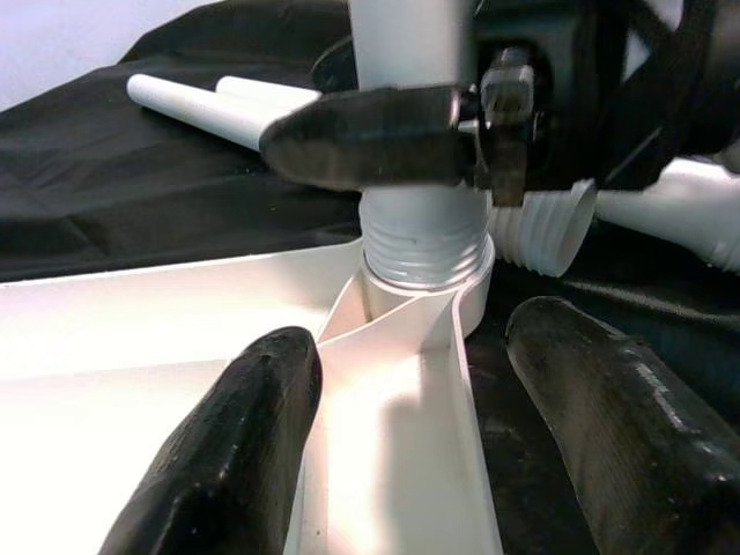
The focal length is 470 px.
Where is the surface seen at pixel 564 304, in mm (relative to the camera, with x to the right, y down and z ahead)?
(38, 5, 92)

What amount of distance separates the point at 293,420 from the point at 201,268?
6.09 inches

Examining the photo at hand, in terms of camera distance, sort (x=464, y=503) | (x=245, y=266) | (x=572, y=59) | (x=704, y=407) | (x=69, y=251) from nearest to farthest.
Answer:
1. (x=704, y=407)
2. (x=572, y=59)
3. (x=464, y=503)
4. (x=245, y=266)
5. (x=69, y=251)

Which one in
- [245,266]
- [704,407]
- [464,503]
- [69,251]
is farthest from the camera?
[69,251]

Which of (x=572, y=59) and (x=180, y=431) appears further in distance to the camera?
(x=572, y=59)

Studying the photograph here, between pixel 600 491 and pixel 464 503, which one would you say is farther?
pixel 464 503

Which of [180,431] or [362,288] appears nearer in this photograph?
[180,431]

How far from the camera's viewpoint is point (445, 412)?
6.17 inches

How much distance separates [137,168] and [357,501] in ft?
1.084

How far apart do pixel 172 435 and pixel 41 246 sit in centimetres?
32.0

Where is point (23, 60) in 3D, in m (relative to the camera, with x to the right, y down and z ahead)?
(-0.374, -0.231, 0.497)

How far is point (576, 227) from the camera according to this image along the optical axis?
20.9cm

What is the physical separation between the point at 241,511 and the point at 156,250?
271mm

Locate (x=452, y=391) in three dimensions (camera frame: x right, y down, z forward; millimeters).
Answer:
(27, 39, 160)

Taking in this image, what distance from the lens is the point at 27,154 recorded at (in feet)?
1.372

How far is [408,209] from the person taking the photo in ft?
0.540

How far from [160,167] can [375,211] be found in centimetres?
26.9

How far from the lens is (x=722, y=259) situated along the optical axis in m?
0.219

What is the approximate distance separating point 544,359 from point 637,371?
2.2 centimetres

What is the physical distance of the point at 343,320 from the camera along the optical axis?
172mm

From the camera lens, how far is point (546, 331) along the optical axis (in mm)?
87

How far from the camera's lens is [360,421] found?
0.160m

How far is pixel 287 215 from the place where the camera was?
0.308 m
